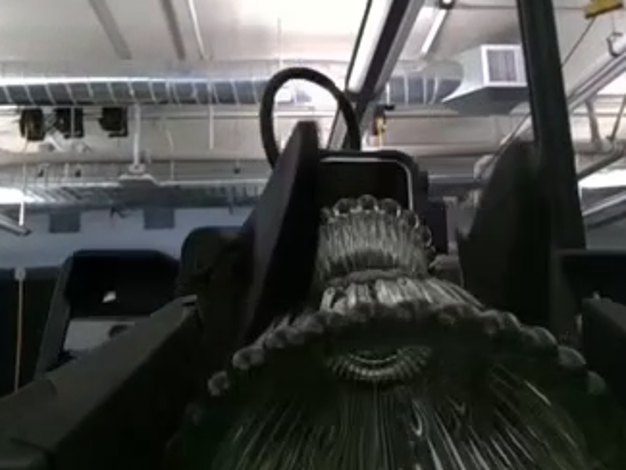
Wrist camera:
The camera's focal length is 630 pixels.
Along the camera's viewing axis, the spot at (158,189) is 5091 millimeters out.
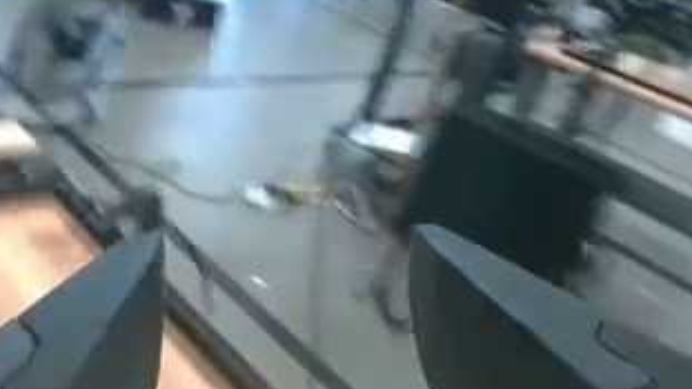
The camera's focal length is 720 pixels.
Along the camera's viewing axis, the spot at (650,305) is 2888 millimeters out.
